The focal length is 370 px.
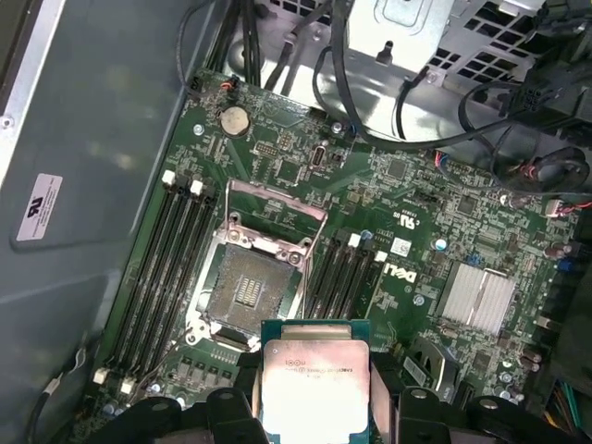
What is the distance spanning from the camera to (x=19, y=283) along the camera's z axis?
0.163 m

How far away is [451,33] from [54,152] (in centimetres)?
23.7

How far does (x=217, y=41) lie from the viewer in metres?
0.281

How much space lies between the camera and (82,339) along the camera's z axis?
0.839 ft

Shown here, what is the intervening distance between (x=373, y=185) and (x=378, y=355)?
0.154m

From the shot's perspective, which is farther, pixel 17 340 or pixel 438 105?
pixel 438 105

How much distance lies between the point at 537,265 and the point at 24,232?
0.323 metres

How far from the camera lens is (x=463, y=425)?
0.101 meters

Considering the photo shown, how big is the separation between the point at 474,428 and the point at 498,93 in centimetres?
26.5

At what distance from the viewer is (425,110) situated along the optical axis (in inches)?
11.19

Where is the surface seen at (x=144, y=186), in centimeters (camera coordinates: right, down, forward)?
(-10.8, -2.9, 26.0)

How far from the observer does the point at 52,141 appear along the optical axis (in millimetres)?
151

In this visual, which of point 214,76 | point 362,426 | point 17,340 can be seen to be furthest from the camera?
point 214,76

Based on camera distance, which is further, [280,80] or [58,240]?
[280,80]

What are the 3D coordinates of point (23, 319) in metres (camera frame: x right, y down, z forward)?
(-0.133, 0.045, 0.177)

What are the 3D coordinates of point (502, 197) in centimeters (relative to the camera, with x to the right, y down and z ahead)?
(15.5, -2.2, 27.3)

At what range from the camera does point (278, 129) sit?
0.884 ft

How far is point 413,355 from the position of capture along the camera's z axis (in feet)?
0.789

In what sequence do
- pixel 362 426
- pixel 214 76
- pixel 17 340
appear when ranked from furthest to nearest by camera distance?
1. pixel 214 76
2. pixel 17 340
3. pixel 362 426

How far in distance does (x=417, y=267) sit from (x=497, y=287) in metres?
0.058

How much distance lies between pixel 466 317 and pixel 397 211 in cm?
9.2

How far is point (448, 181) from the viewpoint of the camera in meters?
0.272

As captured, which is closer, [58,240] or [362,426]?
[362,426]
